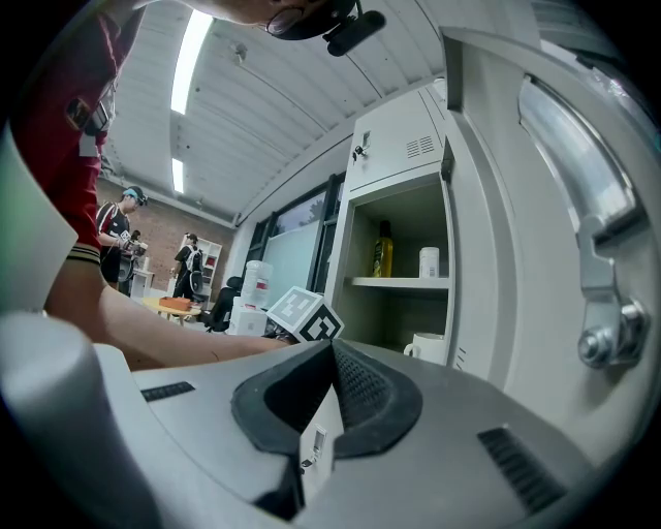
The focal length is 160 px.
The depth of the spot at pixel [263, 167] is 2.2 metres.
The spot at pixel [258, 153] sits 1.9 metres from the camera.
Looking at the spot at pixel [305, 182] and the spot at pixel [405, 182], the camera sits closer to the spot at pixel [405, 182].
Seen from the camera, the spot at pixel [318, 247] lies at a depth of 1.6 metres.
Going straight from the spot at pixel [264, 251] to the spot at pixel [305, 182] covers 1.5 metres.
